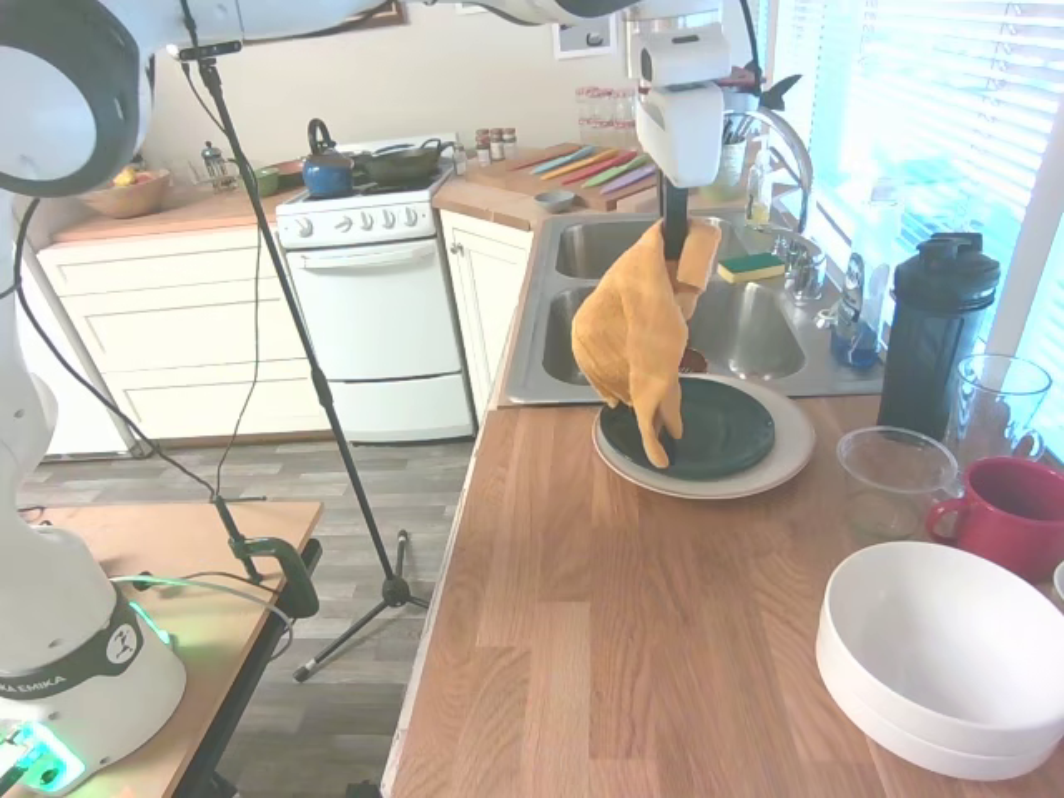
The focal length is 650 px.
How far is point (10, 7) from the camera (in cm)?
34.4
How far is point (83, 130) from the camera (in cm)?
37.0
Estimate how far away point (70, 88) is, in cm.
35.9
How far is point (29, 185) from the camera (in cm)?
37.7
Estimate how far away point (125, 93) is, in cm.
38.6
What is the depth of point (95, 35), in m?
0.369
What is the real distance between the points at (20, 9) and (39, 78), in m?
0.036
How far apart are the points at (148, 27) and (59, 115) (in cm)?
9.3
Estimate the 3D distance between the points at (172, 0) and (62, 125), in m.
0.109
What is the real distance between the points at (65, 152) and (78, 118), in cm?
2.1
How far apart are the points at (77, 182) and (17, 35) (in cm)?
7.6
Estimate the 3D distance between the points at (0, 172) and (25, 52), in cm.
6.8
